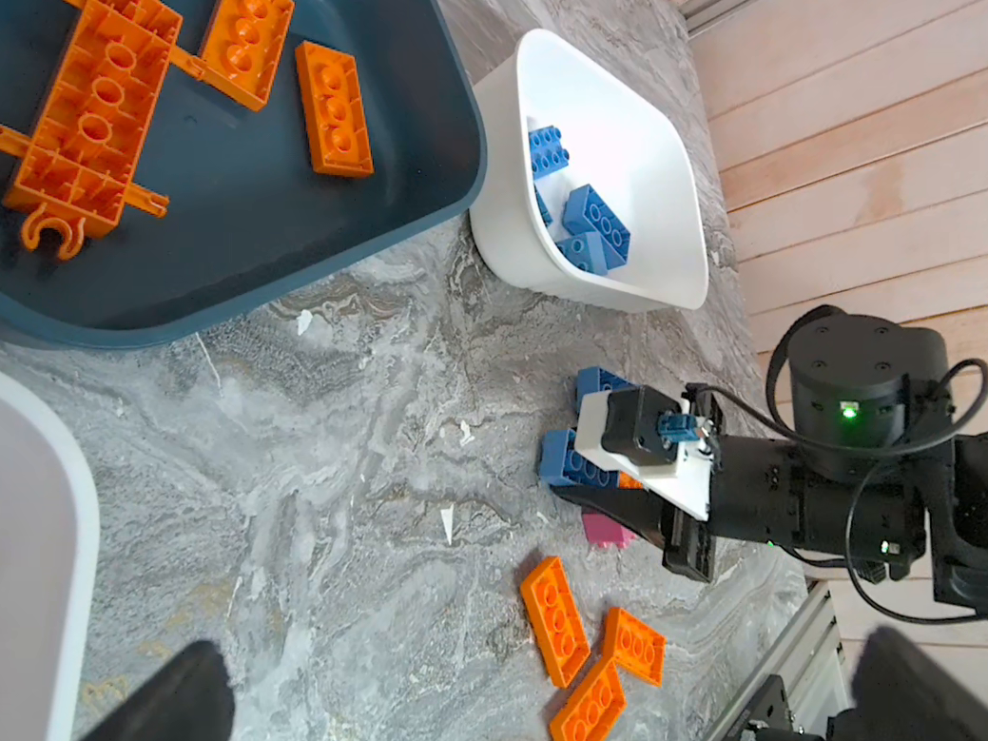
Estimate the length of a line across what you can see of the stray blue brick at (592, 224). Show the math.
Real size ≈ 7.0 cm
Opposite edges: (569, 197), (626, 263)
Size in the image = sqrt((626 - 569)^2 + (263 - 197)^2) = 87 px
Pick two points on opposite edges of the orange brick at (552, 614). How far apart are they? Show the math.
Real size ≈ 7.1 cm
Opposite edges: (536, 568), (575, 676)
Size in the image = sqrt((575 - 536)^2 + (676 - 568)^2) = 115 px
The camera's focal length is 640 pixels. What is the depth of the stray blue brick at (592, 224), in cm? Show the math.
Depth = focal length * real size / size in the image = 640 * 7.0 / 87 = 51.5 cm
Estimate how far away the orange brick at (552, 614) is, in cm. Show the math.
Depth = focal length * real size / size in the image = 640 * 7.1 / 115 = 39.5 cm
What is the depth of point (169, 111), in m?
0.28
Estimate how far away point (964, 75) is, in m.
0.72
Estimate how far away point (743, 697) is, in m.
0.58
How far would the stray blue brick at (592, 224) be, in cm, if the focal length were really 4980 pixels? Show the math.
Depth = focal length * real size / size in the image = 4980 * 7.0 / 87 = 400.7 cm
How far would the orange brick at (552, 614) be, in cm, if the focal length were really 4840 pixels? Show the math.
Depth = focal length * real size / size in the image = 4840 * 7.1 / 115 = 298.8 cm
